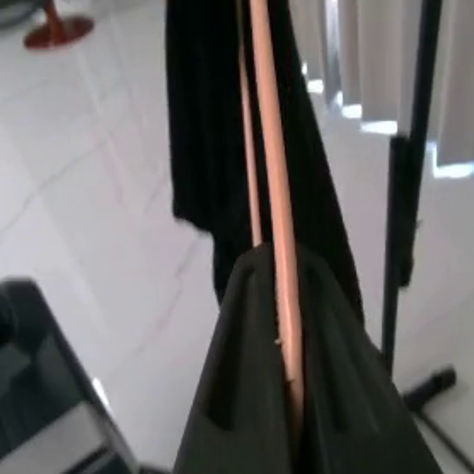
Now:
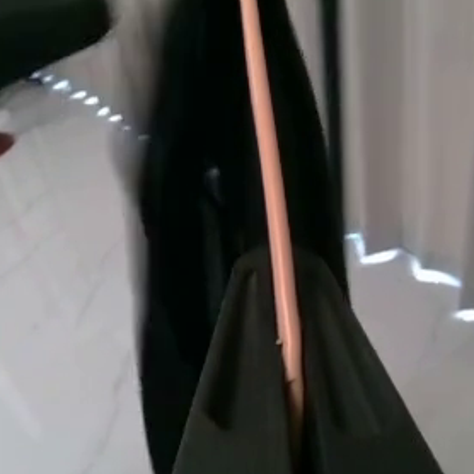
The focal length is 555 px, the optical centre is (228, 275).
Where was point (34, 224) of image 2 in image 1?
[109, 112]
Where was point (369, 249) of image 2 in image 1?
[443, 162]
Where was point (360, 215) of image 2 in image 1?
[439, 125]
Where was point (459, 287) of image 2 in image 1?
out of view
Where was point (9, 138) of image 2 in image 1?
[88, 23]
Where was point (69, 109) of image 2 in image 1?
out of view
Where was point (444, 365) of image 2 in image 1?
out of view
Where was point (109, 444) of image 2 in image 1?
[168, 324]
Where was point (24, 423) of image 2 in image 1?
[91, 297]
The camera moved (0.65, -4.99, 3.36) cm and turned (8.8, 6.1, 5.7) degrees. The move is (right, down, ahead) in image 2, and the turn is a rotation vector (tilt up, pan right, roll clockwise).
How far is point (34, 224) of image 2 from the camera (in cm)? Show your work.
Match in image 1: (109, 112)
Lens distortion: small
With the camera's turn undone = (109, 112) rotated by (-8.8, -6.1, -5.7) degrees = (39, 213)
Parallax in y = 213 − 224 = -11 px
Pixels from centre = 213 − 275 = -62 px
Depth = (focal length × move down − pixels from centre × move ahead) / parallax = (555 × (-4.99) − (-62) × 3.36) / (-11) = (-2769.45 − (-208.32)) / (-11) = -2561.13 / (-11) = 232.8 cm
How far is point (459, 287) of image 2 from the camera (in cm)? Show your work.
Match in image 1: out of view, so can't triangulate
Depth ≈ 158.3 cm
